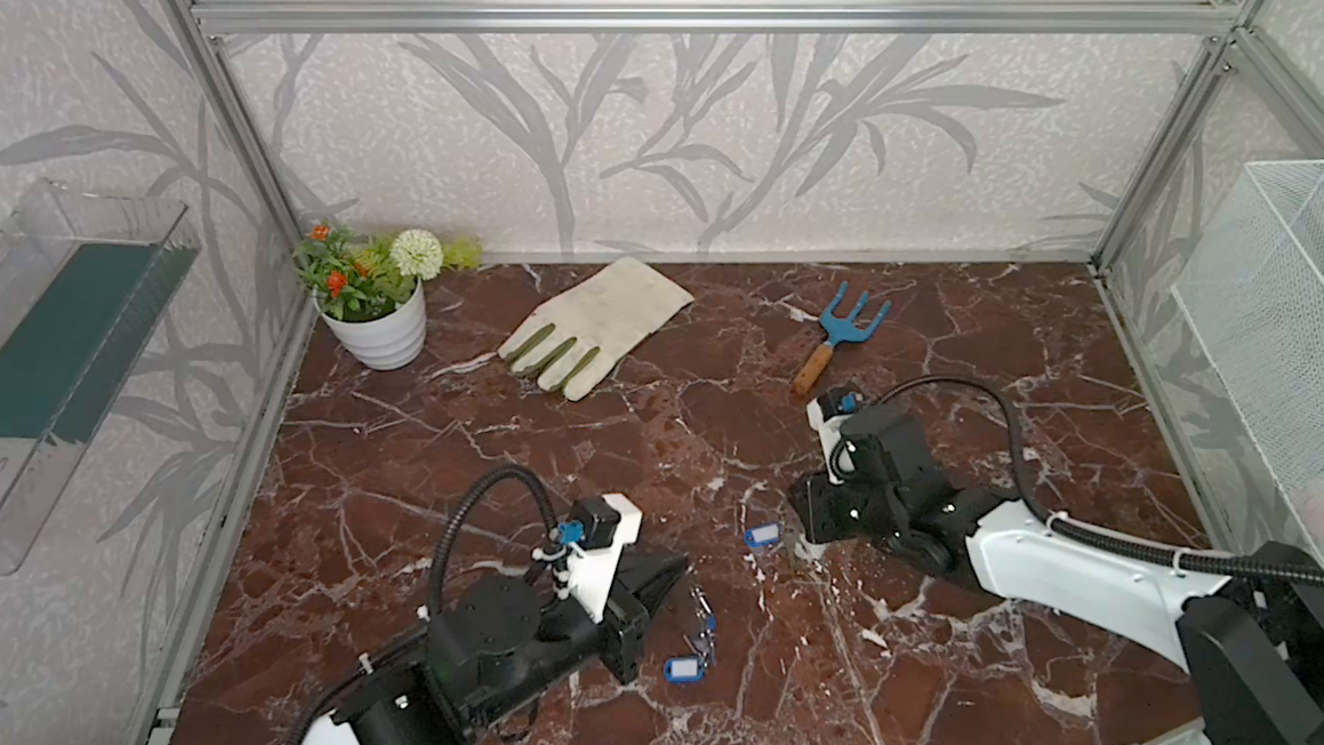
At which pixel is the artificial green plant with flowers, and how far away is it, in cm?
(356, 279), 100.8 cm
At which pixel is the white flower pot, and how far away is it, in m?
(391, 339), 1.058 m
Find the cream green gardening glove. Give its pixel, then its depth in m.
(574, 344), 1.116 m
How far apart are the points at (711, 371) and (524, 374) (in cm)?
24.5
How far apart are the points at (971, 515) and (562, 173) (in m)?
0.745
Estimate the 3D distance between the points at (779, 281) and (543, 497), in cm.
69.2
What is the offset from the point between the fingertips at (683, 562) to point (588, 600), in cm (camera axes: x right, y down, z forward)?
-7.5, 1.0, -7.0
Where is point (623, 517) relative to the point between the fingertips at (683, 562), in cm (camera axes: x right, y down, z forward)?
-4.7, -6.0, -9.6
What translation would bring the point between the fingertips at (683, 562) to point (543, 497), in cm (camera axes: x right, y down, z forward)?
-10.4, -7.8, -11.2
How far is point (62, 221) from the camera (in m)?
0.793
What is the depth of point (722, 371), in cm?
111.7
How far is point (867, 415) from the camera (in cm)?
74.9
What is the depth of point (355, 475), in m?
1.010
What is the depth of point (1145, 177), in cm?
114.9
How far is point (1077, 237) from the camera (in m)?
1.268
